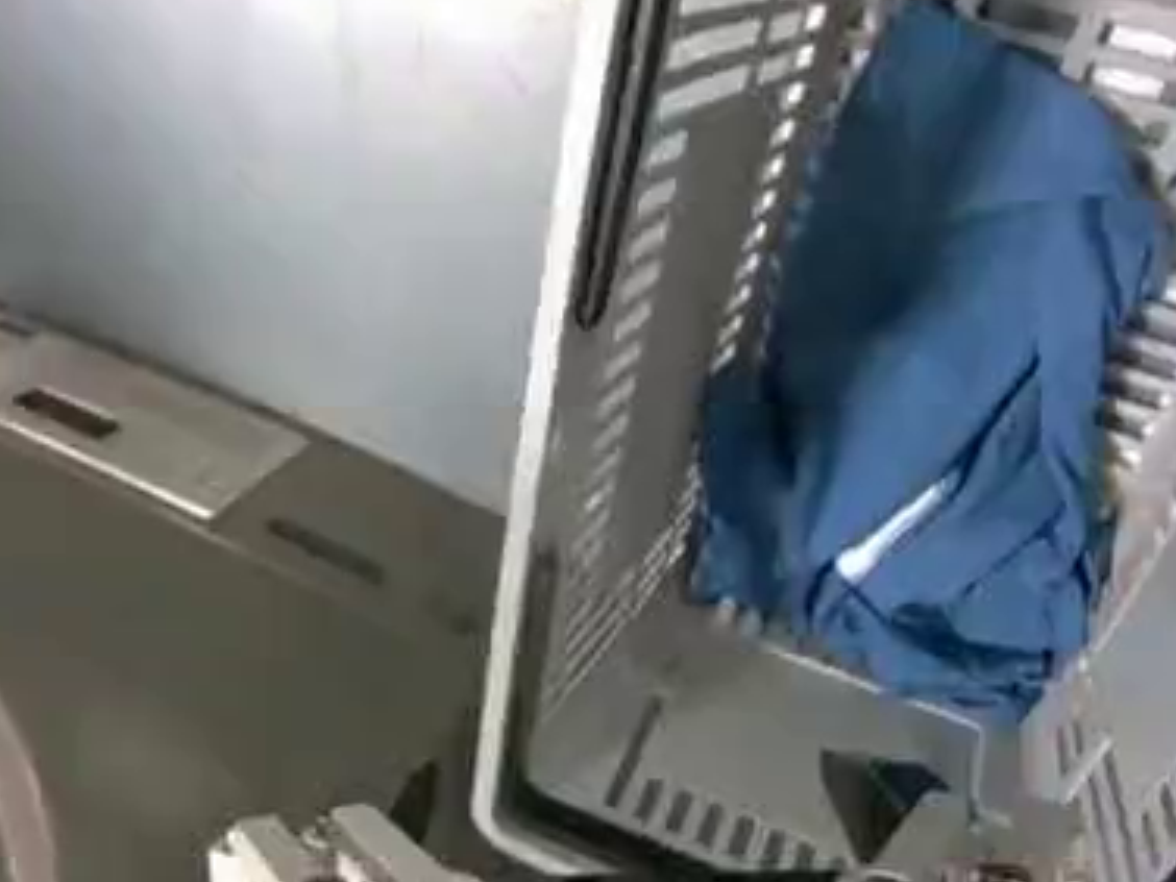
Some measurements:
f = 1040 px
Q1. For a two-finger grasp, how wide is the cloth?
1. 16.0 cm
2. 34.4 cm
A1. 1. 16.0 cm

